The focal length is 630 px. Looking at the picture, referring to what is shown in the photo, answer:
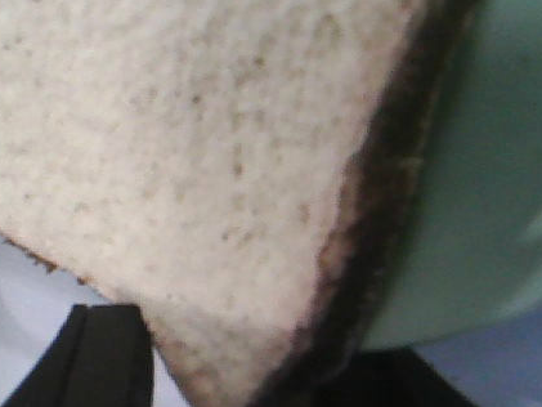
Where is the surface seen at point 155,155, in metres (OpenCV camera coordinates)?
(-0.018, -0.008, 0.098)

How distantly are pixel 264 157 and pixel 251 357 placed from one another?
0.100 feet

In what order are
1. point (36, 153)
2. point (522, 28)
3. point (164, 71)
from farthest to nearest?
point (36, 153) > point (164, 71) > point (522, 28)

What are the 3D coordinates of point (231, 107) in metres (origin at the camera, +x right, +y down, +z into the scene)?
(-0.006, -0.014, 0.090)

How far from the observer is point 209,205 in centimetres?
9.6

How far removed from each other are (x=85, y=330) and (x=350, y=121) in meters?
0.053

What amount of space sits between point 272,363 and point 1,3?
0.247ft

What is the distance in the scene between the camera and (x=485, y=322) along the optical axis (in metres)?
0.095

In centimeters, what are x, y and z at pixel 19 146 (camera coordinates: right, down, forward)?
(-4.7, -1.1, 11.5)

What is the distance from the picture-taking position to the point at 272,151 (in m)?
0.089

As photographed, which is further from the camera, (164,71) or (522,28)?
(164,71)

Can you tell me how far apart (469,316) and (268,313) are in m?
0.028

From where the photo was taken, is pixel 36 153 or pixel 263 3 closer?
pixel 263 3

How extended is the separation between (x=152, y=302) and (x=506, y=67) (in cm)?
6.5

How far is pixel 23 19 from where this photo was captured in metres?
0.105

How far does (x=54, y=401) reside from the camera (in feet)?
0.273

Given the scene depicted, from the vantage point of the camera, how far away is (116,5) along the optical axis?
9.4 cm

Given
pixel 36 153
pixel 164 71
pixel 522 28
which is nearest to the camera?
pixel 522 28

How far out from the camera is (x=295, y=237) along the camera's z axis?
3.54 inches

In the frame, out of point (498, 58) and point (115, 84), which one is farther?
point (115, 84)

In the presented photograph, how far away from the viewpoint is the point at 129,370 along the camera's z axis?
0.299 feet

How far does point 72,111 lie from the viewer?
0.347 feet
